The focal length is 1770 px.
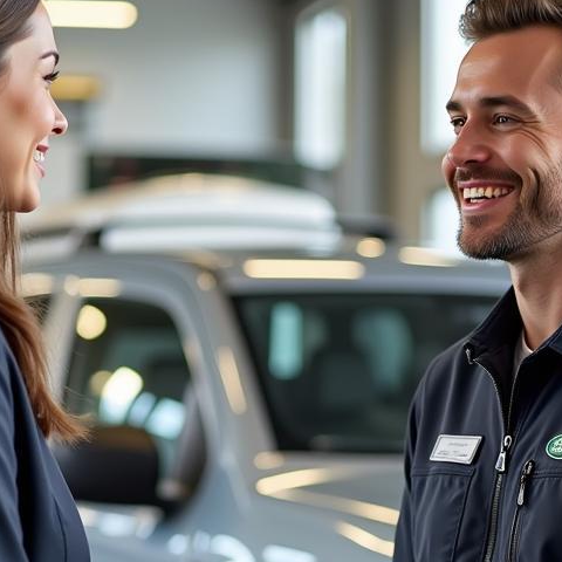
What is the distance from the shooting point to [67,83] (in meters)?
16.9

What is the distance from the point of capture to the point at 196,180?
18.7ft

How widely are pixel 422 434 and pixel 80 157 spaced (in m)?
14.5

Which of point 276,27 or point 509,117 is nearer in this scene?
point 509,117

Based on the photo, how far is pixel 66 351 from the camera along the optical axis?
14.8 feet

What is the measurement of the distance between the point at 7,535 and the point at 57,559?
0.34 ft

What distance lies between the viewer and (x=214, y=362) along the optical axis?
156 inches

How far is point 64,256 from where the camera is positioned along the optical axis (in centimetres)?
477

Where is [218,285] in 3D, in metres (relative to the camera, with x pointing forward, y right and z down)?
(4.13, -0.15, 0.01)

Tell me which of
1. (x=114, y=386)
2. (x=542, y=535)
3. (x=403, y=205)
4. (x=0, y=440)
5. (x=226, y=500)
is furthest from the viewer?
(x=403, y=205)

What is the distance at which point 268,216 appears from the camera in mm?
5451

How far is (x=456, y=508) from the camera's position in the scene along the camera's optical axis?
199cm

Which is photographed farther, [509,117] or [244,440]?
[244,440]

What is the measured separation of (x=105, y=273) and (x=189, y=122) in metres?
13.1

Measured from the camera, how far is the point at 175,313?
13.6ft

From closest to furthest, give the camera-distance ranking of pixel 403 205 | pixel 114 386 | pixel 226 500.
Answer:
1. pixel 226 500
2. pixel 114 386
3. pixel 403 205

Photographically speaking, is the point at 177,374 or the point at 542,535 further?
the point at 177,374

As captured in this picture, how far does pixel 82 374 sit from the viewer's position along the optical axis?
14.6 ft

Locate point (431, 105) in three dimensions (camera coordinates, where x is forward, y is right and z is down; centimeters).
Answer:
(1520, 128, -148)

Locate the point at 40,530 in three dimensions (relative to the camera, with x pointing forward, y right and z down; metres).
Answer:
(1.58, -0.22, 0.22)

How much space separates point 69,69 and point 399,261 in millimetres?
13080

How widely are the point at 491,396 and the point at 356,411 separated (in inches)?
78.7

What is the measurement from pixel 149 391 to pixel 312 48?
539 inches
